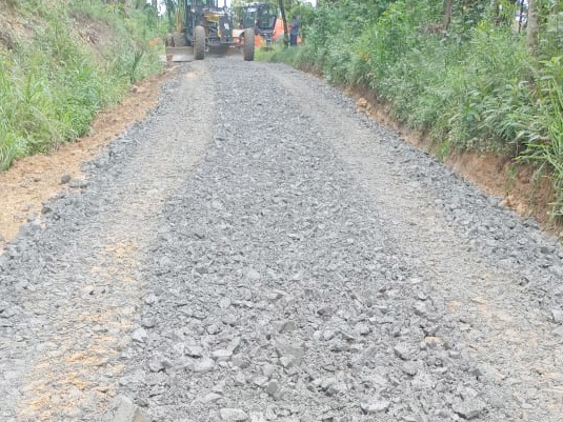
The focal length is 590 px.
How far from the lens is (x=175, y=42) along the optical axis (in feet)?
73.6

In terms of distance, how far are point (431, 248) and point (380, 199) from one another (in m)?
1.22

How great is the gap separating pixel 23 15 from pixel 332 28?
7940mm

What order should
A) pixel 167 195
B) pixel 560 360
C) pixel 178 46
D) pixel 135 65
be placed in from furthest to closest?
pixel 178 46
pixel 135 65
pixel 167 195
pixel 560 360

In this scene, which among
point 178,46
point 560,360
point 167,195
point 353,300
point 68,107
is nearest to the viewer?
point 560,360

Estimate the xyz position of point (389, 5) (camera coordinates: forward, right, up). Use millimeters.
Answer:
(12334, 2276, 4305)

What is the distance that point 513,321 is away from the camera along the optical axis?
3.50 m

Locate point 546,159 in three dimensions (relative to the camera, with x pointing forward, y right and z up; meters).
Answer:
(5.16, 2.36, 0.46)

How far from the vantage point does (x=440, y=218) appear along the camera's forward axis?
518cm

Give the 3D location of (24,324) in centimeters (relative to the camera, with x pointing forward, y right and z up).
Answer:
(350, -148, -66)

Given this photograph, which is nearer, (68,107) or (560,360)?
(560,360)

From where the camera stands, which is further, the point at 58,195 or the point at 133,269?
the point at 58,195

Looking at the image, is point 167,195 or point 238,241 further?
point 167,195

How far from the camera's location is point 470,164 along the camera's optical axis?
6415 millimetres

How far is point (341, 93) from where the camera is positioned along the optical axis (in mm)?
12376

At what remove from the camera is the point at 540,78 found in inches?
222

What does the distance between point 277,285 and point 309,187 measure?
2.18 meters

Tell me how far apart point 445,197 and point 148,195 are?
286 cm

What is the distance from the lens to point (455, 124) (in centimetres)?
689

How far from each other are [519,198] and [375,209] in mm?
1383

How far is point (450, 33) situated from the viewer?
9465 mm

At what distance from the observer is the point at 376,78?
10.5 metres

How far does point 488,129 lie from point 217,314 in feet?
13.0
